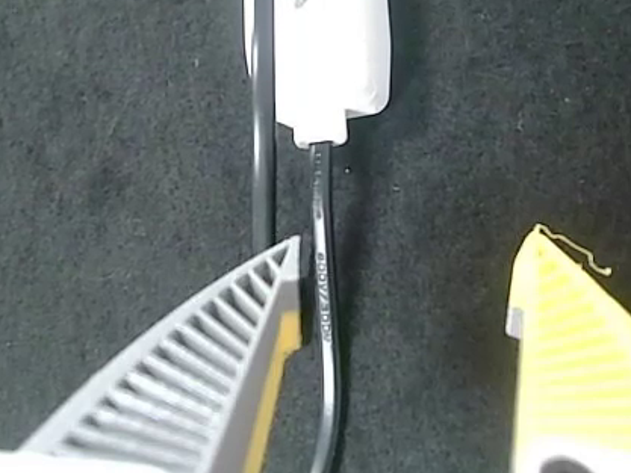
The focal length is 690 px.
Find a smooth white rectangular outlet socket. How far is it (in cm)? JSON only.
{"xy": [332, 21], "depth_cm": 15.0}
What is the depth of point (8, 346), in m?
0.19
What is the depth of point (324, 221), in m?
0.15
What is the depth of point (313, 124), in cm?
15.0
